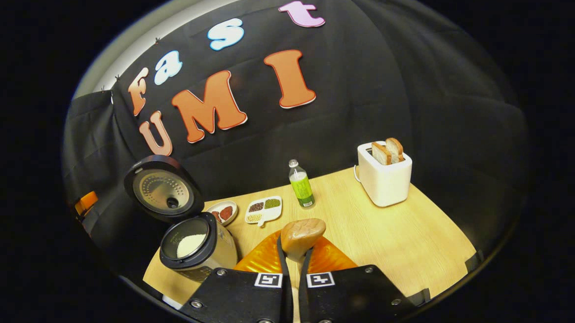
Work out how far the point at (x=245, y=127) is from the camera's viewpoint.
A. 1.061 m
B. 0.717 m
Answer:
B
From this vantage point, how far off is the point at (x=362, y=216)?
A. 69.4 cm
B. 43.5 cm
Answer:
B
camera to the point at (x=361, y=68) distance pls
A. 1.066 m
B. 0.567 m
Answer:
B
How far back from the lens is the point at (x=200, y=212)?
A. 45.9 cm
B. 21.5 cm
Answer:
A
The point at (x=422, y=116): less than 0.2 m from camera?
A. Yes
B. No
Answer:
B
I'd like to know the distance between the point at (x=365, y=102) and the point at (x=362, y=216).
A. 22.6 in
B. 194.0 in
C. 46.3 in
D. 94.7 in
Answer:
A
